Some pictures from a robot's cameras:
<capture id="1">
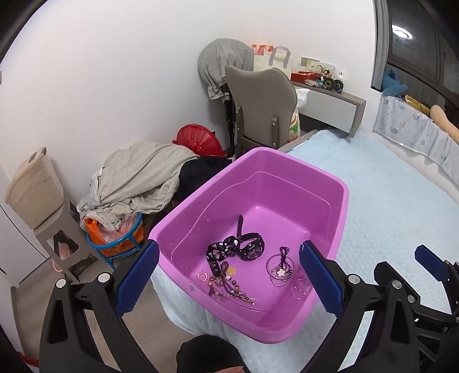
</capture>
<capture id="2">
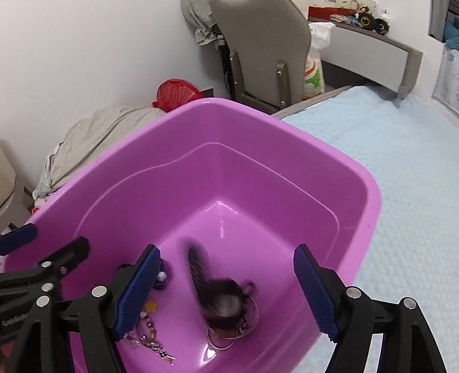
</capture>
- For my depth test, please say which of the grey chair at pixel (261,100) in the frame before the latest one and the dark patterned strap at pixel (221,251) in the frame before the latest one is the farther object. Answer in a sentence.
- My answer is the grey chair.
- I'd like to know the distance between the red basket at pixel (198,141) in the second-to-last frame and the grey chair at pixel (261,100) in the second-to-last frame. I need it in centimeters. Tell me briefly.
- approx 46.3 cm
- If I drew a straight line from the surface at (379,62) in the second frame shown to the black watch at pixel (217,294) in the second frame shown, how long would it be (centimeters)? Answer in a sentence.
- My estimate is 89.9 cm.
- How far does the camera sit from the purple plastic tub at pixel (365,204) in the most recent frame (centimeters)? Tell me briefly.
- Close to 15.0 cm.
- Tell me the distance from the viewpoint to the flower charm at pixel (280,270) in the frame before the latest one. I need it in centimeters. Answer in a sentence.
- Its depth is about 37.8 cm.
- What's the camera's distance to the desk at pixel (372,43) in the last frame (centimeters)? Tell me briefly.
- Maybe 52.7 cm.
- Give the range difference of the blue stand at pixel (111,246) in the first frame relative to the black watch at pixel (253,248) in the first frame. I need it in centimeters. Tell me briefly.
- 25.0 cm farther.
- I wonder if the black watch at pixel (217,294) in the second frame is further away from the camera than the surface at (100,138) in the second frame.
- no
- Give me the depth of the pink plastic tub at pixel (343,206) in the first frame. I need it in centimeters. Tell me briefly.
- About 28.4 cm.
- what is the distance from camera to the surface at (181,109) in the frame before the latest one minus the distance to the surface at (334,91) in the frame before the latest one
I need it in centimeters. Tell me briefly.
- 30.3 cm farther.
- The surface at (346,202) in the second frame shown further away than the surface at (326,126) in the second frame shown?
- no
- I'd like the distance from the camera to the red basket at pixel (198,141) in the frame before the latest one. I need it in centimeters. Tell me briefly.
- Looks like 106.3 cm.
